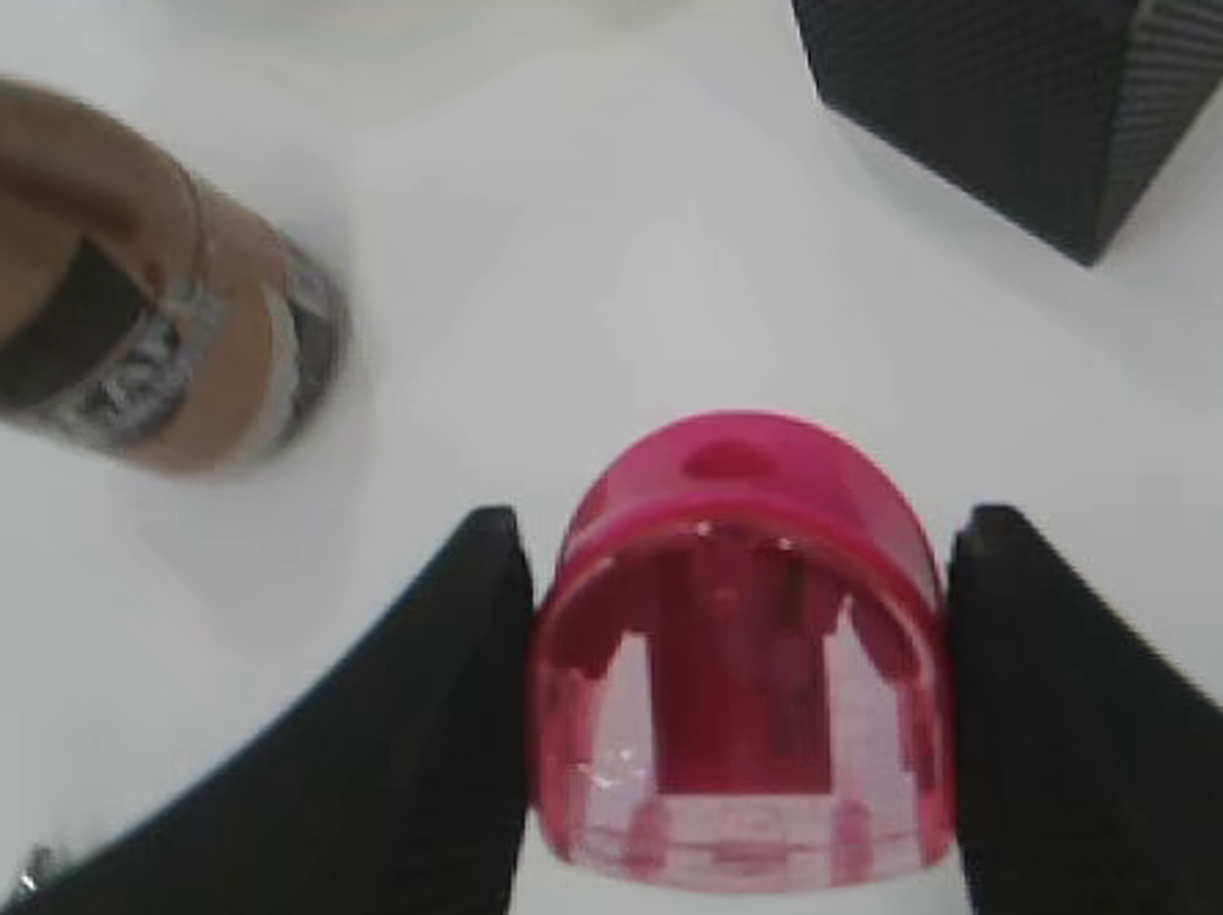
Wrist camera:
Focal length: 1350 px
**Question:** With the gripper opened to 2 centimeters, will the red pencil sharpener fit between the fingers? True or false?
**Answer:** False

